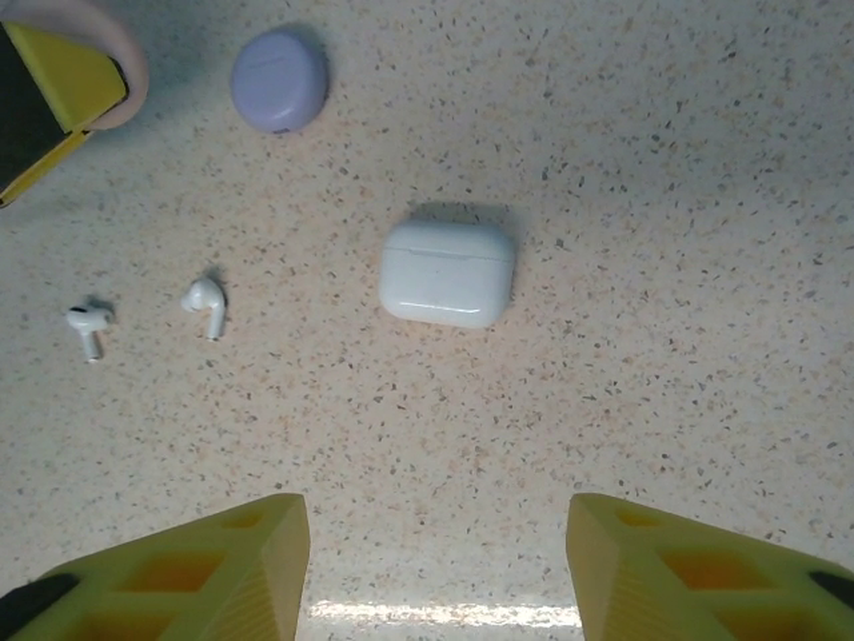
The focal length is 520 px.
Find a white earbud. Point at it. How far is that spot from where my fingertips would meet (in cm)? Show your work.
Where the fingertips would meet: pixel (436, 520), depth ≈ 9.3 cm
White earbud: pixel (203, 294), depth ≈ 26.5 cm
Forward = object depth - fingertip depth = 26.5 - 9.3 = 17.2 cm
Right of the fingertips ≈ -11.6 cm
Down from the fingertips ≈ -5.1 cm
Straight-line distance = sqrt(forward^2 + right^2 + down^2) = sqrt(17.2^2 + (-11.6)^2 + (-5.1)^2) = 21.4 cm
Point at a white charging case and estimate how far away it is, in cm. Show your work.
Pixel: (446, 273)
Edge pixels: (380, 269), (511, 278)
Apparent span = sqrt((511 - 380)^2 + (278 - 269)^2) = 131 px
Physical span ≈ 5.7 cm
Depth = focal length * physical span / apparent span = 520 * 5.7 / 131 = 22.6 cm
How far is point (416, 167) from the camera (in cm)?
24.9
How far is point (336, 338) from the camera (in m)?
0.258
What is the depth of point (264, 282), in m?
0.270
